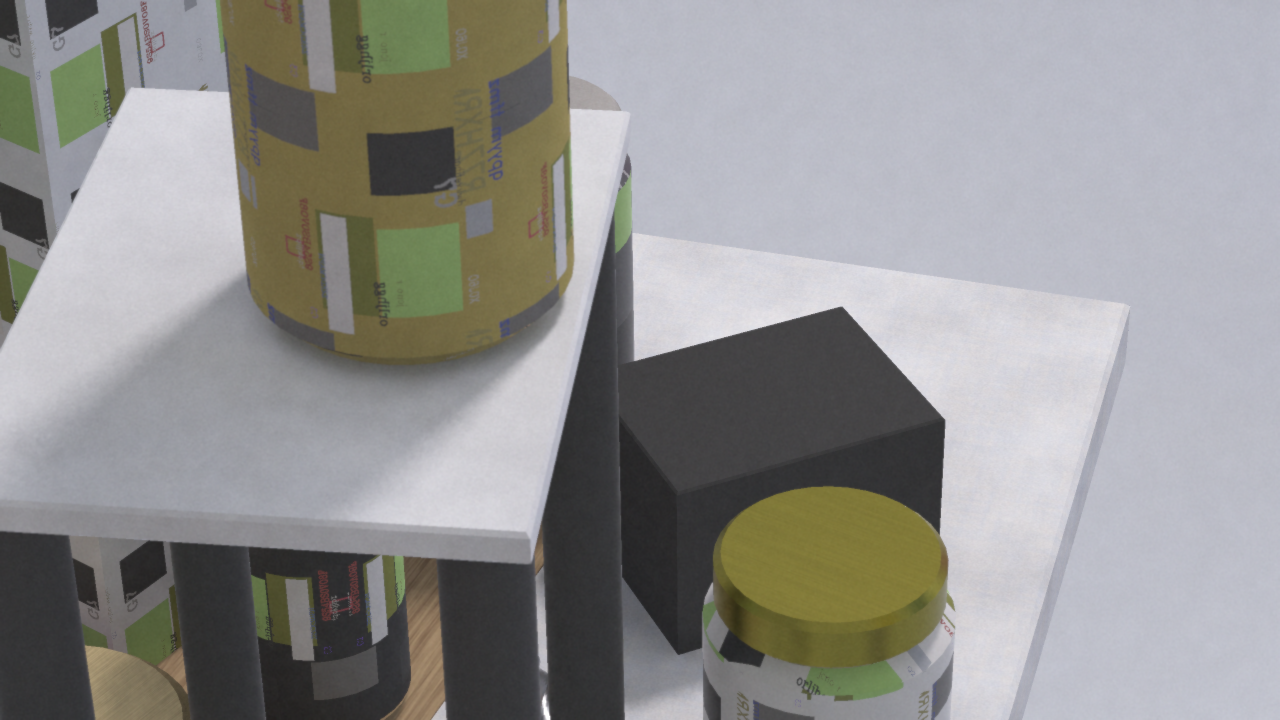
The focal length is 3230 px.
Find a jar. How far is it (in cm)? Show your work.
Pixel: (828, 612)
Edges: (704, 603), (953, 603)
Apparent span = 953 - 704 = 249 px
Real span ~ 6.5 cm
Distance from the camera = focal length * real span / apparent span = 3230 * 6.5 / 249 = 84.3 cm
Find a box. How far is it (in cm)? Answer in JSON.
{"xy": [758, 446], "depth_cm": 99.4}
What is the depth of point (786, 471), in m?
0.99
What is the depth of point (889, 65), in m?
3.13
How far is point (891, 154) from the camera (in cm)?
299.3
